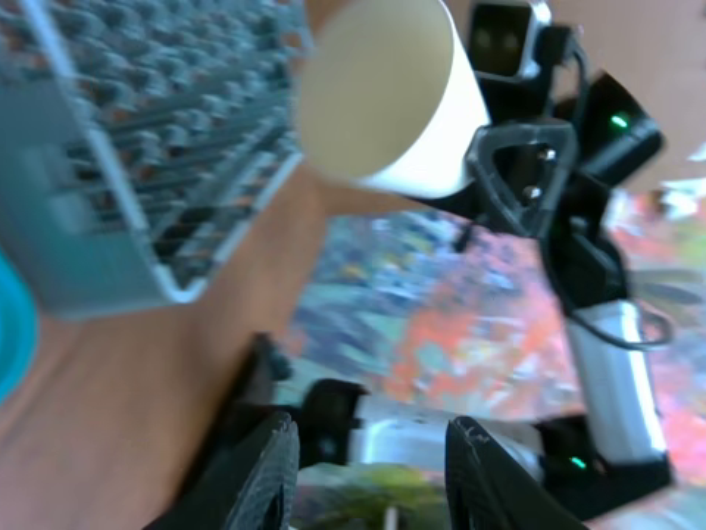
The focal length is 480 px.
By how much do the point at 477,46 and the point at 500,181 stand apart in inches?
4.11

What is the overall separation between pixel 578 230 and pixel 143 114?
398 millimetres

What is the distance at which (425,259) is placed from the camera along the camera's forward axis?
106.2 cm

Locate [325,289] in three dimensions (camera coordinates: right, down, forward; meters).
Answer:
(-0.062, 0.057, 1.129)

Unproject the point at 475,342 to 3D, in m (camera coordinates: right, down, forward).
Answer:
(0.289, 0.181, 1.110)

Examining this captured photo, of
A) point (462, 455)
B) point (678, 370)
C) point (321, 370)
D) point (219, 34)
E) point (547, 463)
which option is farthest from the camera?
point (321, 370)

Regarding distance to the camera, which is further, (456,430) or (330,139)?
(330,139)

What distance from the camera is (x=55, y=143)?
28.9 centimetres

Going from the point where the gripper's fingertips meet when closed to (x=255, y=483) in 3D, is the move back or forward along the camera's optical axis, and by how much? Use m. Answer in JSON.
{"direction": "back", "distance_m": 0.029}

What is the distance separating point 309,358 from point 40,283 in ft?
2.941

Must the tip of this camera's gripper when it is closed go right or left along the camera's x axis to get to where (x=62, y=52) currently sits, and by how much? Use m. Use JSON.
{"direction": "left", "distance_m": 0.162}

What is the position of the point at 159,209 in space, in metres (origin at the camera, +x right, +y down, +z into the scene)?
(-0.184, -0.053, 0.465)

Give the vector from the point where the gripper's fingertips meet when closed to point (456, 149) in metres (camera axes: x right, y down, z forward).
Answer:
(0.043, -0.085, 0.115)

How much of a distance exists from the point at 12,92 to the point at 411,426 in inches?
16.74

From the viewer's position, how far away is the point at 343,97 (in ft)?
0.651

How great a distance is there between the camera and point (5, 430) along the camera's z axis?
322 mm

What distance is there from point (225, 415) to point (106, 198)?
0.341 m

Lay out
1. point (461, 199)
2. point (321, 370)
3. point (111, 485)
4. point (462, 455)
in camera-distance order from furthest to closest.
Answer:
point (321, 370), point (111, 485), point (461, 199), point (462, 455)

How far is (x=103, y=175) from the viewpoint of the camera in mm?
295

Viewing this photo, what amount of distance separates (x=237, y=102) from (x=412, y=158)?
502mm

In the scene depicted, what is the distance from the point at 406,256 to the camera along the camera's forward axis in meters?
1.066

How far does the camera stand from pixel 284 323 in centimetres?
76.5

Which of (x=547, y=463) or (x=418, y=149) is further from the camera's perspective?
(x=547, y=463)

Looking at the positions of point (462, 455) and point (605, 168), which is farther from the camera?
point (605, 168)

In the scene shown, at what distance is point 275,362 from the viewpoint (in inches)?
26.15

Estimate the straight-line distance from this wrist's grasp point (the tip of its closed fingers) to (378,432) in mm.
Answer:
416

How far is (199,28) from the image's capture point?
1.815 feet
